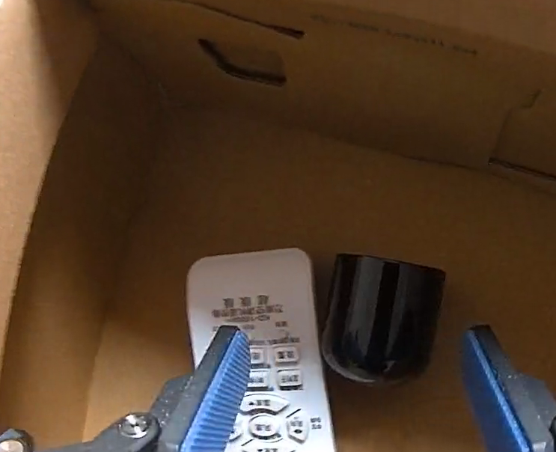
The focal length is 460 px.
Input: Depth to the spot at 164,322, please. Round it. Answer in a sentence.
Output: From the look of it, the spot at 164,322 is 19cm from the camera.
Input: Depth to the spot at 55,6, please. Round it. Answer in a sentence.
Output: From the look of it, the spot at 55,6 is 12cm from the camera.
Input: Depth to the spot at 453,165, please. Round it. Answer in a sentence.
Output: From the look of it, the spot at 453,165 is 16cm from the camera.
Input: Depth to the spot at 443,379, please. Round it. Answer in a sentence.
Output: From the look of it, the spot at 443,379 is 16cm from the camera.
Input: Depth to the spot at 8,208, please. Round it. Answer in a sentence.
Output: From the look of it, the spot at 8,208 is 12cm from the camera.
